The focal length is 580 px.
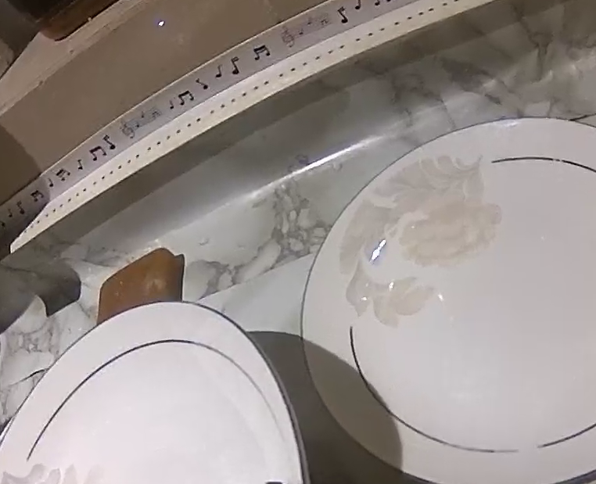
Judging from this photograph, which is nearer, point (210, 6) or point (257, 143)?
point (210, 6)

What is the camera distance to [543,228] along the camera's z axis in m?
0.22

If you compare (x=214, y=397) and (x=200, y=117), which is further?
(x=200, y=117)

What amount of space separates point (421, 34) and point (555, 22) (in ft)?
0.22

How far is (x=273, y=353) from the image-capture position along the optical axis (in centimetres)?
24.7

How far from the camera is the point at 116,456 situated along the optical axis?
7.48 inches

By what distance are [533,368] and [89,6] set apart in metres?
0.26

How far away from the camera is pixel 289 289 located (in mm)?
266

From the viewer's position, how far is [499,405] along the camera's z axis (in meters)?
0.18

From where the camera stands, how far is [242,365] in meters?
0.17

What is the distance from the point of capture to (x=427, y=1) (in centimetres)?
25.0

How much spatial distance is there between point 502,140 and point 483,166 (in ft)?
0.05

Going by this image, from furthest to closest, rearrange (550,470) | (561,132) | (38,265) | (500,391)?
(38,265) > (561,132) > (500,391) > (550,470)

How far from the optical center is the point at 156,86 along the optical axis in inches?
10.99

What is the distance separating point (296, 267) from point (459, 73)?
12.5 centimetres

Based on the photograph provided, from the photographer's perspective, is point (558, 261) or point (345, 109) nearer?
point (558, 261)

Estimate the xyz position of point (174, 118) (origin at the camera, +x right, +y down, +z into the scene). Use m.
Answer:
(-0.062, -0.065, 0.290)

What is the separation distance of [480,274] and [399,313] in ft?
0.12

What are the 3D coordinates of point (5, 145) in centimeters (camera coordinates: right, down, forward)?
(-15.8, -5.9, 28.9)

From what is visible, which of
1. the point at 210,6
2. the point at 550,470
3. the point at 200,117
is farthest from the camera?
the point at 200,117

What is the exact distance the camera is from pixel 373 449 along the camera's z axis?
0.19 metres

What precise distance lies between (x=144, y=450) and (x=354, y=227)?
12.8cm

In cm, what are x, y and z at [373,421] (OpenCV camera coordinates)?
(2.8, 6.4, 20.3)
